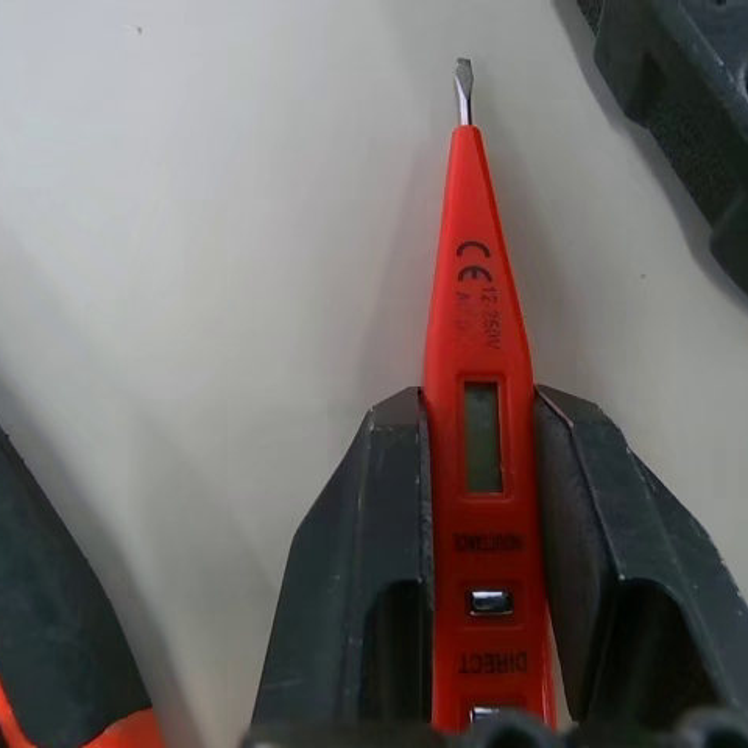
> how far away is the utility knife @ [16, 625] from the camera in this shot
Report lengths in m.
Its depth is about 0.078 m.
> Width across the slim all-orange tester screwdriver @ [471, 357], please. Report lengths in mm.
16 mm
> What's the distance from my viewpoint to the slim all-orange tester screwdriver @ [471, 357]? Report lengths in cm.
The depth is 8.9 cm.
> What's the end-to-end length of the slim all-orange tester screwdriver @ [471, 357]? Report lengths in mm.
Estimated 87 mm.
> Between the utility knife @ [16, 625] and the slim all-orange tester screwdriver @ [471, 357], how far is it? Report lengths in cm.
Around 7.0 cm.
